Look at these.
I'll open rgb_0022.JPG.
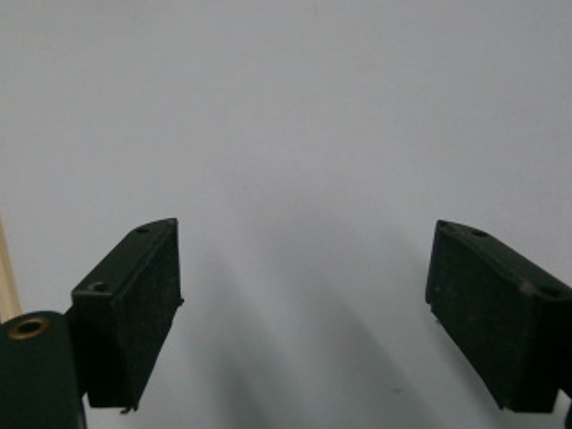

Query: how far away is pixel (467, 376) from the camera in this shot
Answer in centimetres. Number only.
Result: 11.6
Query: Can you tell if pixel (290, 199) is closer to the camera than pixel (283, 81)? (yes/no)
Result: yes
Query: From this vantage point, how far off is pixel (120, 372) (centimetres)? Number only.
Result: 6.7
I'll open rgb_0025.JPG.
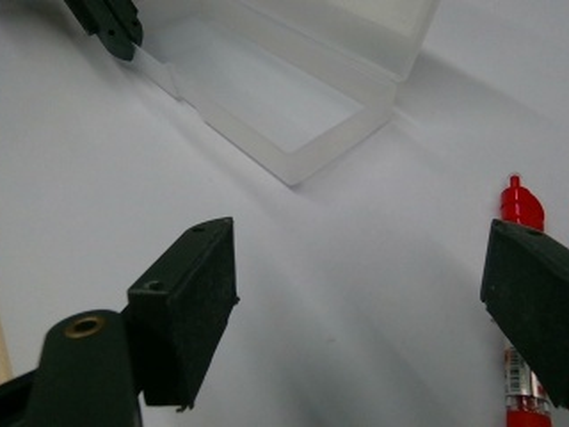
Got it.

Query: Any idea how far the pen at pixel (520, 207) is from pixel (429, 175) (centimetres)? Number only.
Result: 4.1
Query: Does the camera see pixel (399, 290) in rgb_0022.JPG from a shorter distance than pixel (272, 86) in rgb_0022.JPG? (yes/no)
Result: yes
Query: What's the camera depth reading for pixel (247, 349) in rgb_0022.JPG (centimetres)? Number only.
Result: 12.2
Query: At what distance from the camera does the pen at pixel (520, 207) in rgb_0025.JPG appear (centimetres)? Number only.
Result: 14.4
